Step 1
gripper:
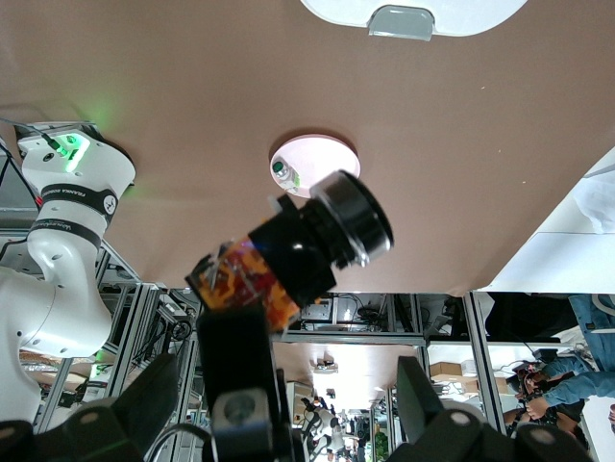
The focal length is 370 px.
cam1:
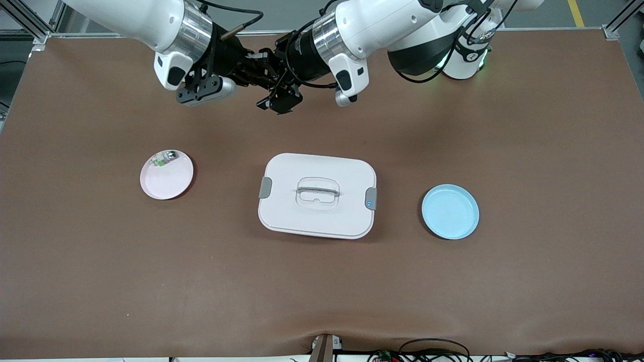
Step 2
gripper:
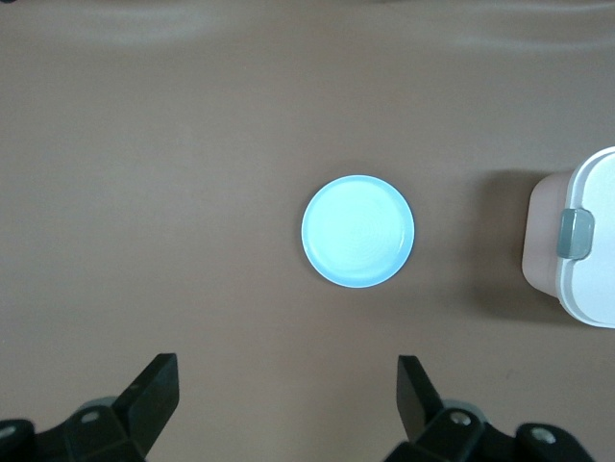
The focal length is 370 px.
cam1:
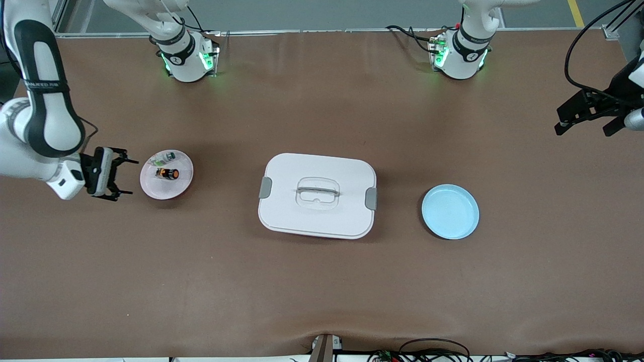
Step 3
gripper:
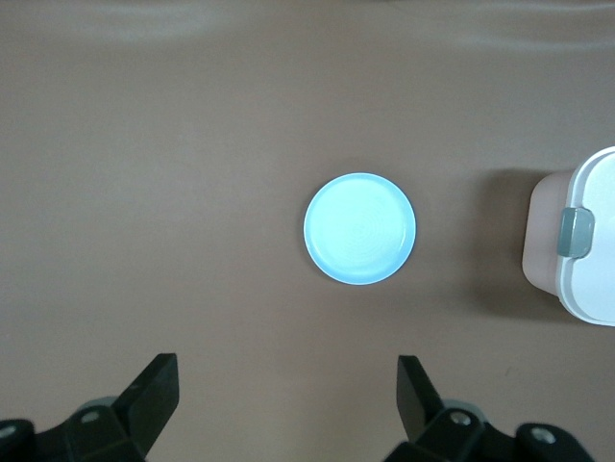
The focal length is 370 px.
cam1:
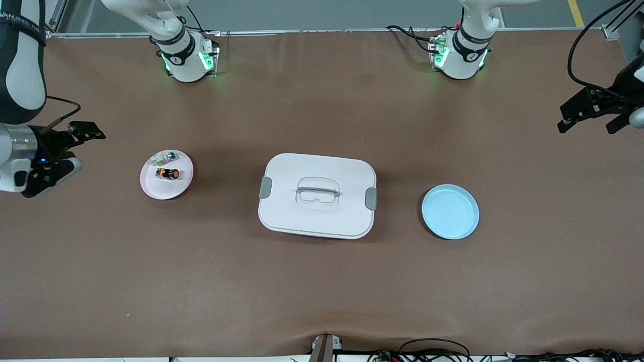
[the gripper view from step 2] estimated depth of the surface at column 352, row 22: 61.6 centimetres
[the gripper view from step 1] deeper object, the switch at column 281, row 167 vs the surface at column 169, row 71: The switch at column 281, row 167
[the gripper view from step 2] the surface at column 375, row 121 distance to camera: 62.5 centimetres
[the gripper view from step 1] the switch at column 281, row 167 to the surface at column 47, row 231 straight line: 43.4 centimetres
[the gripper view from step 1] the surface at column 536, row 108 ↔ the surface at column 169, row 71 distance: 62.4 centimetres
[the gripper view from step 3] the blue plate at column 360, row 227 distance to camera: 63.4 centimetres
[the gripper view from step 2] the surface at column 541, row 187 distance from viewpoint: 59.6 centimetres
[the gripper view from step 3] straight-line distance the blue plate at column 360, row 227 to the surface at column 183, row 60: 41.0 centimetres
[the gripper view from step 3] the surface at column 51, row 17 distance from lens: 61.6 centimetres
